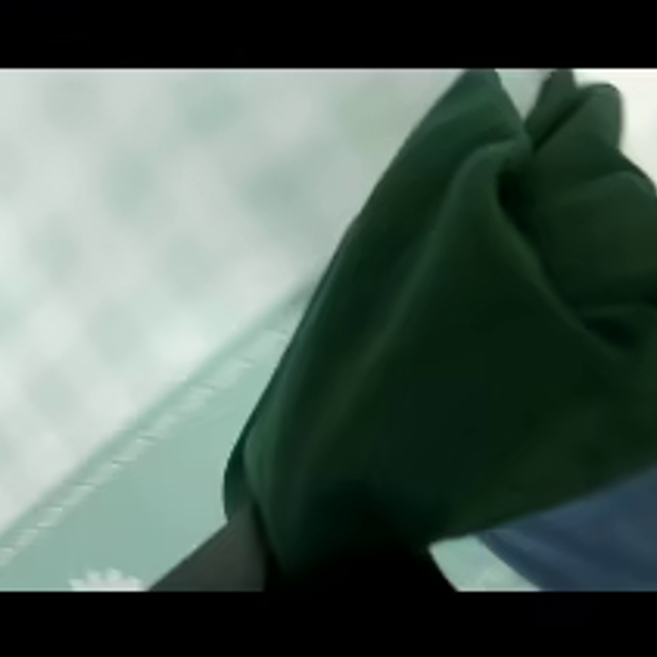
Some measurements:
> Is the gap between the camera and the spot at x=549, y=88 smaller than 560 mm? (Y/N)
Y
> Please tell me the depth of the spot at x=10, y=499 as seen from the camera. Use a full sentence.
The scene depth at the spot at x=10, y=499 is 595 mm.
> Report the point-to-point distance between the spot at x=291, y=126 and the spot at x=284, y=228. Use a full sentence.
The spot at x=291, y=126 and the spot at x=284, y=228 sit about 67 mm from each other.
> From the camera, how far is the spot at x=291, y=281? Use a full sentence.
The camera is separated from the spot at x=291, y=281 by 499 mm.
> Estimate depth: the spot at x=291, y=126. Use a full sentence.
The spot at x=291, y=126 appears at a camera distance of 479 mm.
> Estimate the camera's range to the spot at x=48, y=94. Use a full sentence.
The z-distance from the camera to the spot at x=48, y=94 is 518 mm.
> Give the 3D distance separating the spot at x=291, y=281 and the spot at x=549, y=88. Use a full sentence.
A straight line from the spot at x=291, y=281 to the spot at x=549, y=88 would be 199 mm long.
